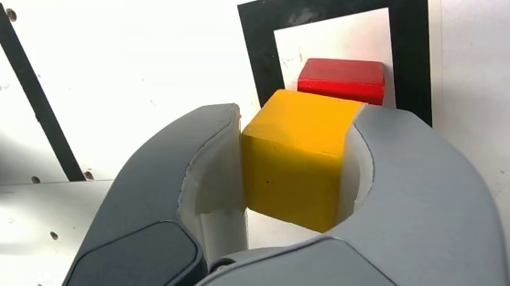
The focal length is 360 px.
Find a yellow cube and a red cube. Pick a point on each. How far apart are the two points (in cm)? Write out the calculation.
Yellow cube: at (280, 178), depth ~ 12.1 cm
Red cube: at (358, 80), depth ~ 16.9 cm
Offset across the image ~ 5.9 cm
Depth offset = 16.9 - 12.1 = 4.8 cm
Distance = sqrt(offset across the image**2 + depth offset**2) = sqrt(5.9**2 + 4.8**2) = 7.6 cm
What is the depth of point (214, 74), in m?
0.23
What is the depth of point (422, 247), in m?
0.06
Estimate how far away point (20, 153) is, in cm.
31.8
